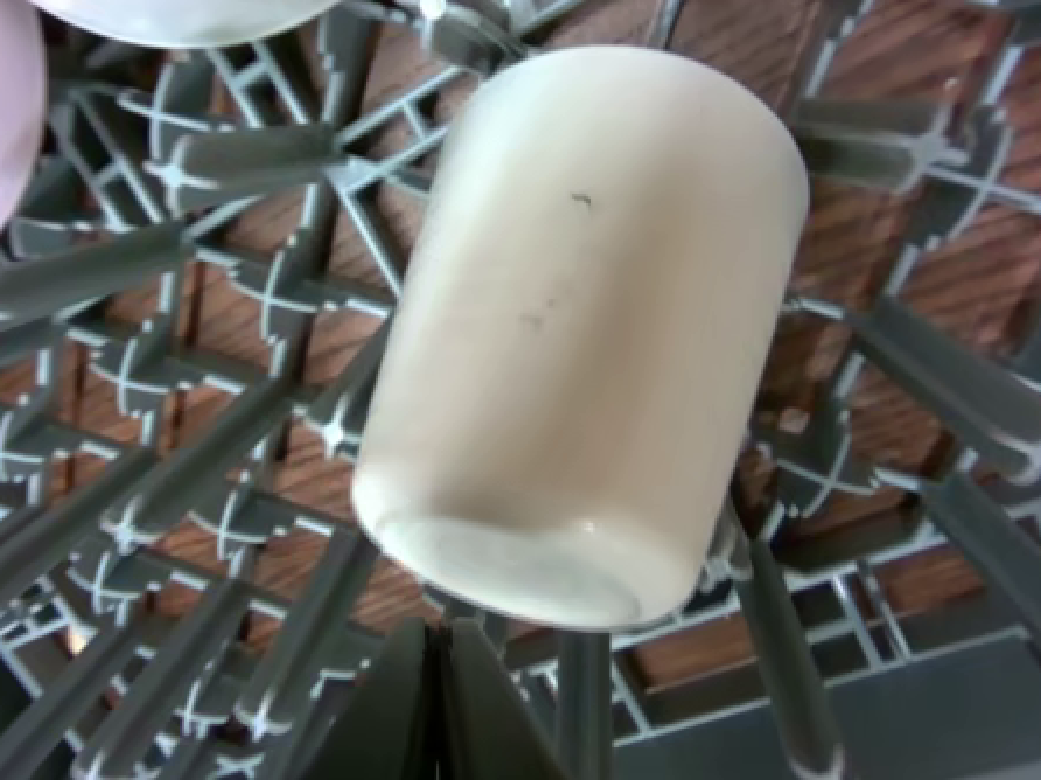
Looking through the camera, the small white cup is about 11 cm away.
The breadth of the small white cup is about 6 cm.
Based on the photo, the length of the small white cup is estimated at 10 cm.
